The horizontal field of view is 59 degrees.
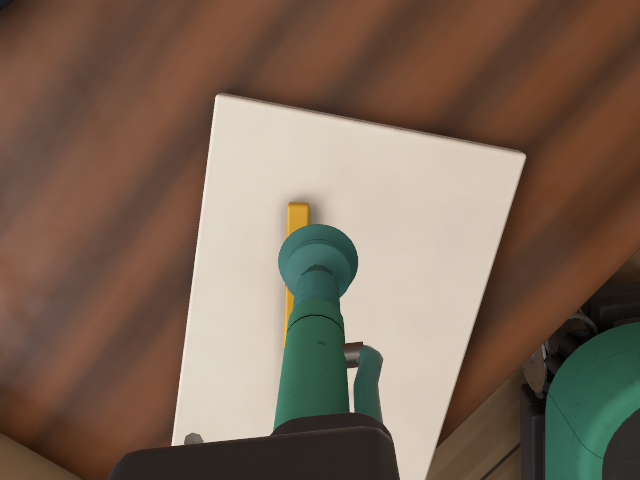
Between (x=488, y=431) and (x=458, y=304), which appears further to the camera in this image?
(x=488, y=431)

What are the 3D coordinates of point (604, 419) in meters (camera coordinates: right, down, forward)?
(0.299, 0.189, 0.591)

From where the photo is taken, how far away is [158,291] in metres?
0.32

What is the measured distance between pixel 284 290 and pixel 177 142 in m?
0.10

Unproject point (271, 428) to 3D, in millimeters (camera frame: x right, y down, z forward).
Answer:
(-29, 114, 340)

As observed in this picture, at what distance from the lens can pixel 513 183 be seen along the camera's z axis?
0.29m

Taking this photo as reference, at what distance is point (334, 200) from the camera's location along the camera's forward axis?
11.56 inches

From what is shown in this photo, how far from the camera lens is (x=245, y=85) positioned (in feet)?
0.94

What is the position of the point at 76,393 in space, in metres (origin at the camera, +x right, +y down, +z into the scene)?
(-0.150, 0.095, 0.347)

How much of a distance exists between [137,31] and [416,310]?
0.21m

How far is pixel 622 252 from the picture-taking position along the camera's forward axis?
315 mm

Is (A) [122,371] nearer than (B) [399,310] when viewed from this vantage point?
No

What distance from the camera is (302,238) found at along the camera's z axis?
225 millimetres

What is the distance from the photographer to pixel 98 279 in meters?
0.32

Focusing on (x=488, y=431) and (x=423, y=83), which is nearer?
(x=423, y=83)

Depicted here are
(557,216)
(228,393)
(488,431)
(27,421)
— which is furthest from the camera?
(488,431)

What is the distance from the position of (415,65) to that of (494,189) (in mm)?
75

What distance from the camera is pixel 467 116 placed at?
0.29 metres

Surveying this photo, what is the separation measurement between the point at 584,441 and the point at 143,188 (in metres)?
0.54

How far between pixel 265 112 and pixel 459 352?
172 mm

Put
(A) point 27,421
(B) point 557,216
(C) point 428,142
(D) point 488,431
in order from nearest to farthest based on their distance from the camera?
(C) point 428,142 → (B) point 557,216 → (A) point 27,421 → (D) point 488,431

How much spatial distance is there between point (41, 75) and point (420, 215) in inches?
8.14

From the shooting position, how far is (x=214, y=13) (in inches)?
10.85
